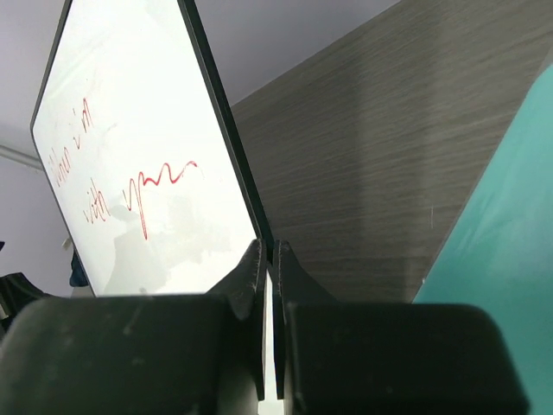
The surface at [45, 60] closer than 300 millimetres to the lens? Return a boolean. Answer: False
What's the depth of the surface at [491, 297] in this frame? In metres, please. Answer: It's roughly 0.162 metres from the lens.
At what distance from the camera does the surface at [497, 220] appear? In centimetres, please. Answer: I'd estimate 17.1 centimetres.
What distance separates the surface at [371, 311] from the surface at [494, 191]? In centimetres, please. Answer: Approximately 17.8 centimetres.
